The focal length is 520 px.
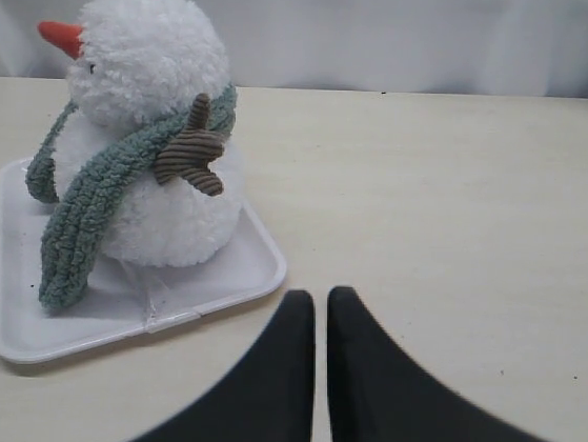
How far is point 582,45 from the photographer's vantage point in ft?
2.271

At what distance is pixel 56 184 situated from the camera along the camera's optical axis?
35.6cm

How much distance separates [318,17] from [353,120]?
146 millimetres

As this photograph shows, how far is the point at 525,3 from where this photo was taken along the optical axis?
657 millimetres

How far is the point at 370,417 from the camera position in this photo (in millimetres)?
65

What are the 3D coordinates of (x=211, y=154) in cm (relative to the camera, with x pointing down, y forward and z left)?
(-3.9, 30.5, 4.8)

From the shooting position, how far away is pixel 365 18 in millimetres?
665

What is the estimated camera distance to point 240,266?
40.6 centimetres

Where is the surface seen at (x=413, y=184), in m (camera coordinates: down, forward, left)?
(-0.037, 0.522, -0.121)

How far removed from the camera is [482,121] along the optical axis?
65.4cm

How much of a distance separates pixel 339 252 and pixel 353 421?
0.359 m

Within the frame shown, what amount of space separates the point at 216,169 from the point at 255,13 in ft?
1.223

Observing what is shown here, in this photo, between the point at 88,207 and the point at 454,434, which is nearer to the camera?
the point at 454,434

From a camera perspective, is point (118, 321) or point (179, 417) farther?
point (118, 321)

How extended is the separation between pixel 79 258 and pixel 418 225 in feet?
0.920

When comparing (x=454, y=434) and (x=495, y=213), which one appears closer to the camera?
(x=454, y=434)

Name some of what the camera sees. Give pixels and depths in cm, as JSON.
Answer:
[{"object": "white tray", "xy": [228, 275], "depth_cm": 39.8}, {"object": "plush snowman", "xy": [149, 112], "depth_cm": 30.2}, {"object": "green scarf", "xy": [81, 221], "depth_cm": 31.7}]

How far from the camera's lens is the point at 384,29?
0.674 m
